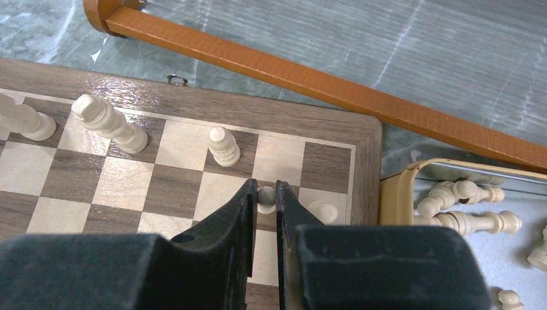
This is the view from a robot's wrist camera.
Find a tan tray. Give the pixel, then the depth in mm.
(395, 187), 165mm
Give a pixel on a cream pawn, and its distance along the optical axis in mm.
(266, 196), 146mm
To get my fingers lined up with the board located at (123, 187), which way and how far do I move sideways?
89mm to the left
